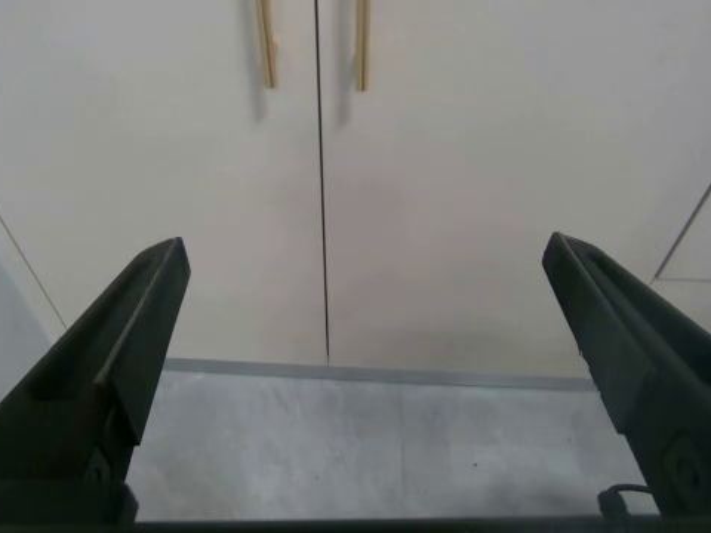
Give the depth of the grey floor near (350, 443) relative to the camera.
Roughly 75.1 cm from the viewpoint.
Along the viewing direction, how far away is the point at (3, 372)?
61.4 cm from the camera.
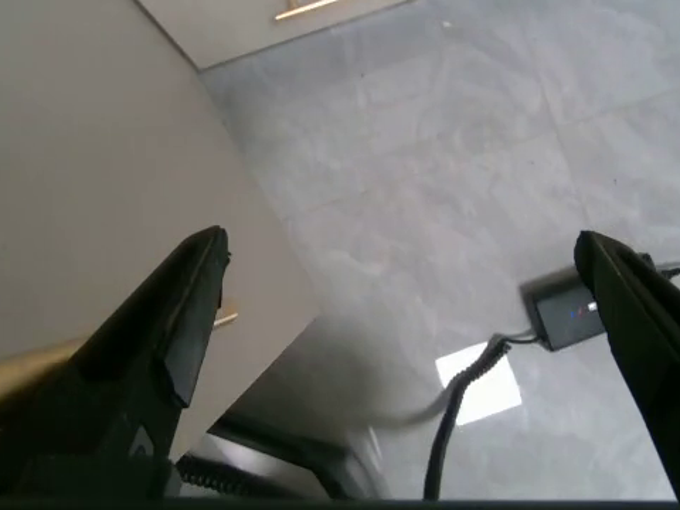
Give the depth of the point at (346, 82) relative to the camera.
Roughly 74.0 cm from the viewpoint.
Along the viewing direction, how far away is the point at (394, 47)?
73.5 cm from the camera.
